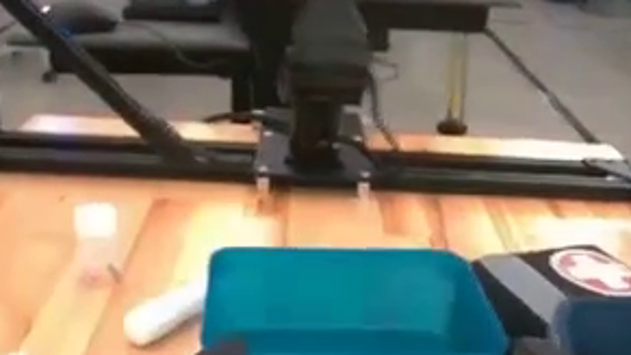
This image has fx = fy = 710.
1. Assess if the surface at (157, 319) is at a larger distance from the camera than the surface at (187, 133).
No.
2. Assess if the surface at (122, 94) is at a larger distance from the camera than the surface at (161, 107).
No.
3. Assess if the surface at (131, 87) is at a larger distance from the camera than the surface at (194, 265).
Yes.
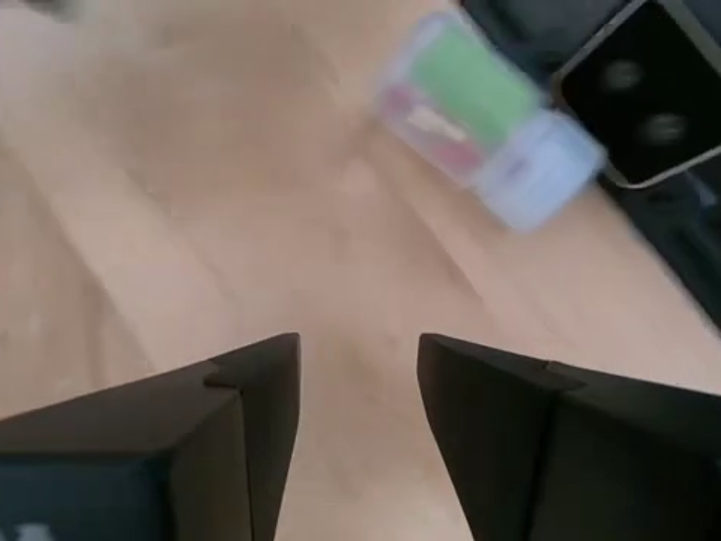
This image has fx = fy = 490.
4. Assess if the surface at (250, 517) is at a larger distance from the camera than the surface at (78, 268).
No.
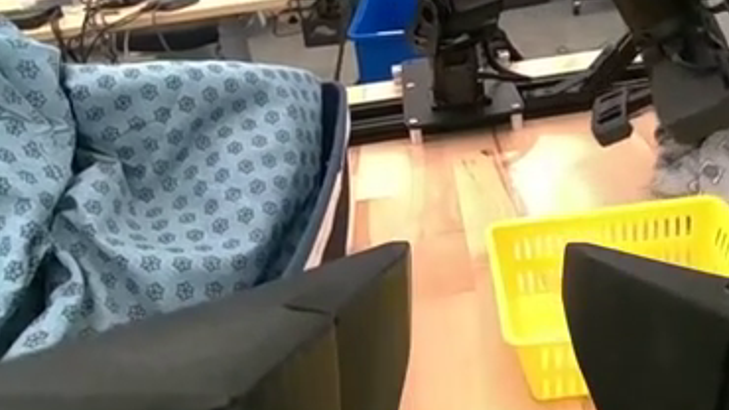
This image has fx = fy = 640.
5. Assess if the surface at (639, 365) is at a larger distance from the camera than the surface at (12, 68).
No.
